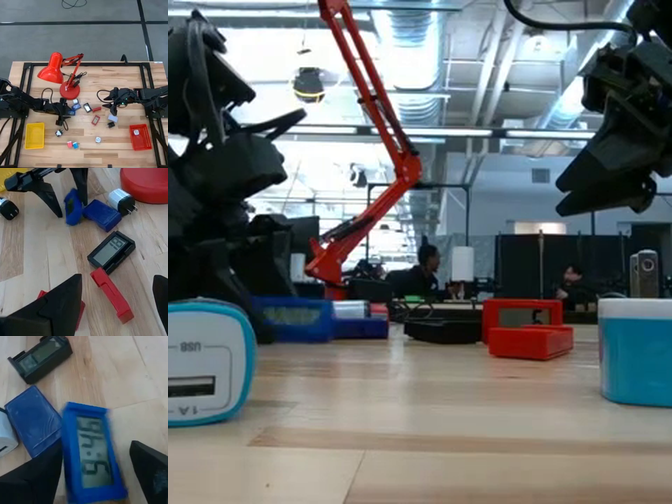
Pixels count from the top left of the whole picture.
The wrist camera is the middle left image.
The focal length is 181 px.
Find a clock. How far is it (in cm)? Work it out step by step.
Pixel: (111, 252)
Edge pixels: (96, 267), (127, 236)
Apparent size = sqrt((127 - 96)^2 + (267 - 236)^2) = 44 px
Actual size: about 6.2 cm
Distance from the camera = focal length * actual size / apparent size = 181 * 6.2 / 44 = 25.5 cm
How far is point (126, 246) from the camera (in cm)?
24.9
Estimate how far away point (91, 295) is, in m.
0.235
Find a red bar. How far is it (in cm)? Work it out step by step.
Pixel: (112, 295)
Edge pixels: (96, 269), (129, 320)
Apparent size = sqrt((129 - 96)^2 + (320 - 269)^2) = 61 px
Actual size: about 6.7 cm
Distance from the camera = focal length * actual size / apparent size = 181 * 6.7 / 61 = 19.9 cm
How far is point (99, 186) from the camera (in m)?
0.356
